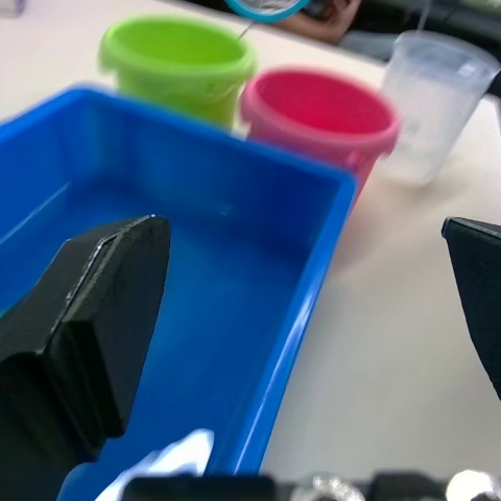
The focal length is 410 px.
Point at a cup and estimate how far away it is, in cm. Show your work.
Location: (437, 78)
Endpoints: (384, 80), (463, 127)
Size in pixels = sqrt((463 - 384)**2 + (127 - 80)**2) = 92 px
Actual size ~ 8.9 cm
Distance from the camera = focal length * actual size / size in pixels = 410 * 8.9 / 92 = 39.7 cm
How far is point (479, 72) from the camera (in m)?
0.382
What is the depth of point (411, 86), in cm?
37.9
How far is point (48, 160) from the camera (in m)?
0.258
